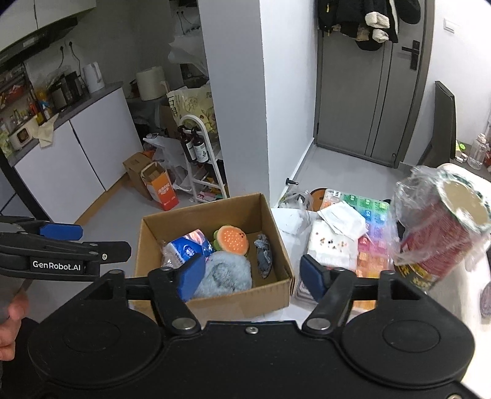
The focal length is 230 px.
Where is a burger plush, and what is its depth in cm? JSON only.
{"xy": [233, 239], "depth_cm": 36.3}
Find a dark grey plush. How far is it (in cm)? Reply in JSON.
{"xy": [264, 255], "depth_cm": 33.3}
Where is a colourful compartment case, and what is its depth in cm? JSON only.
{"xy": [368, 215], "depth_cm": 36.3}
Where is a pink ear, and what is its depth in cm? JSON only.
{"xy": [227, 276], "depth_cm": 29.1}
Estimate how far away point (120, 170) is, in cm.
160.1
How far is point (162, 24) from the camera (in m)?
1.43
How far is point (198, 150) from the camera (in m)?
1.08
